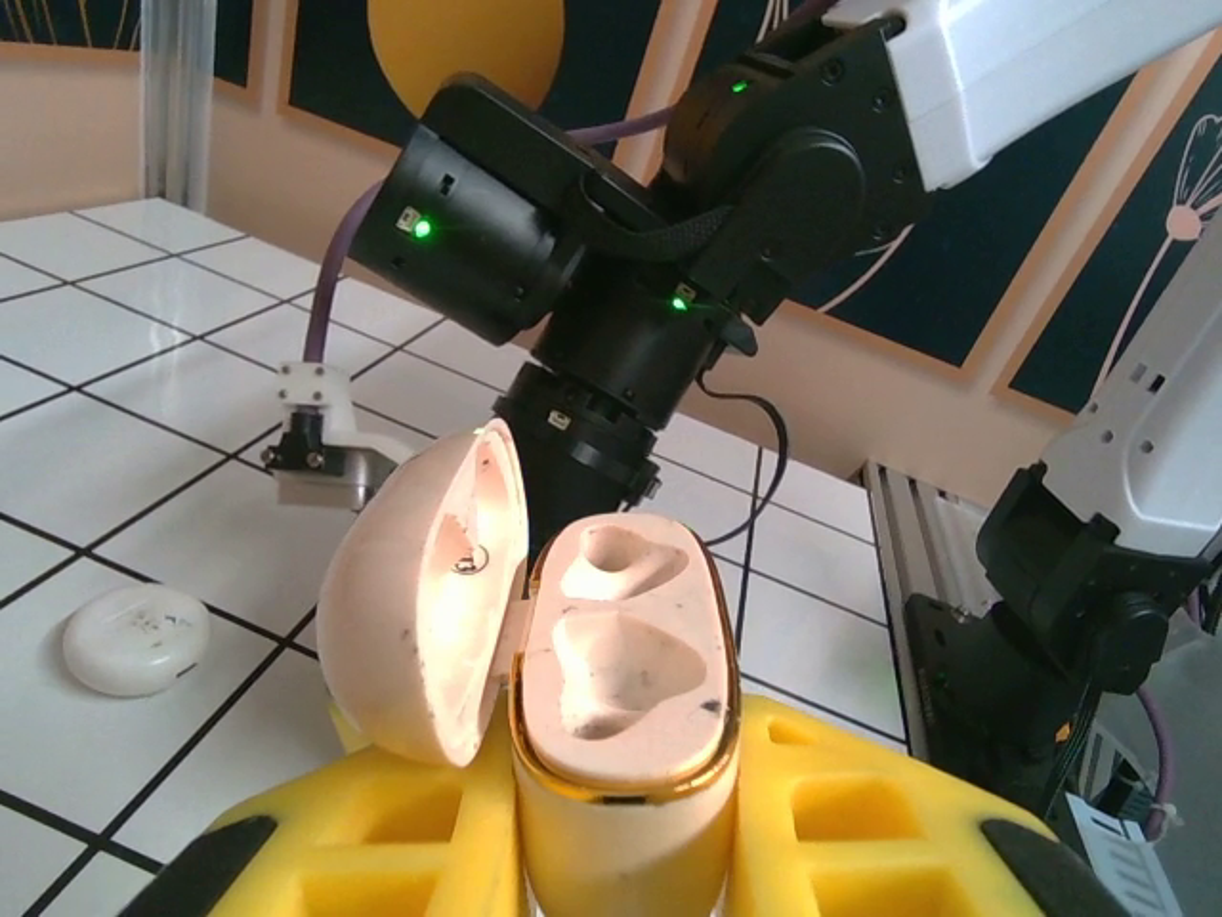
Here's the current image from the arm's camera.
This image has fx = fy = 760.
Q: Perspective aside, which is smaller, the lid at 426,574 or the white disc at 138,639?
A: The lid.
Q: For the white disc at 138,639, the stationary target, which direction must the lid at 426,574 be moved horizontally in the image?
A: Left.
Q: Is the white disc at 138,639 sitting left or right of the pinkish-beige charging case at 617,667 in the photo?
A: Left.
